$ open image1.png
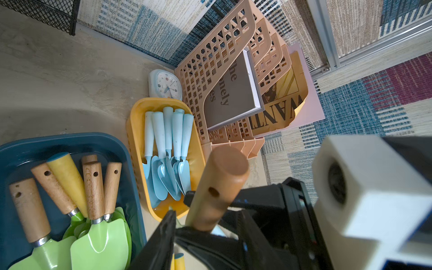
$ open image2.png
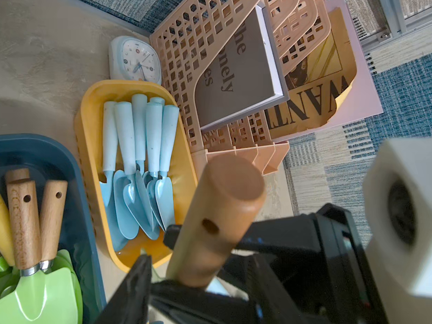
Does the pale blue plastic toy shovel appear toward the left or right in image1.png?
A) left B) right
A
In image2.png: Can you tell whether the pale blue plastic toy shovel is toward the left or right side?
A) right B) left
B
